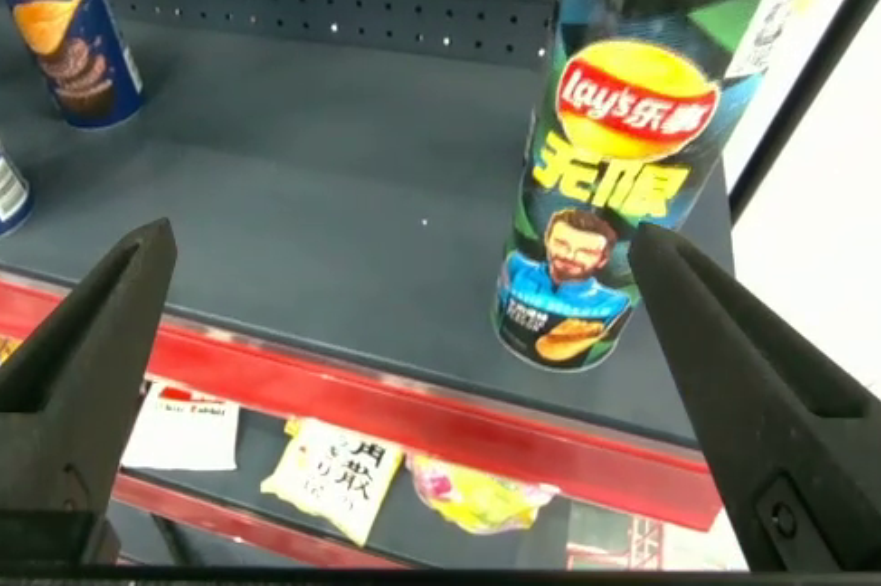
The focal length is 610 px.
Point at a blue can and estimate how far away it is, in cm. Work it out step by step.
Location: (60, 9)
Endpoints: (24, 41), (106, 4)
Apparent span = √((106 − 24)² + (41 − 4)²) = 90 px
Physical span ≈ 5.9 cm
Distance = focal length × physical span / apparent span = 610 × 5.9 / 90 = 40.0 cm
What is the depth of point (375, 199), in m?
0.39
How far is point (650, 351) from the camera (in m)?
0.30
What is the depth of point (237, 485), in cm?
69.4
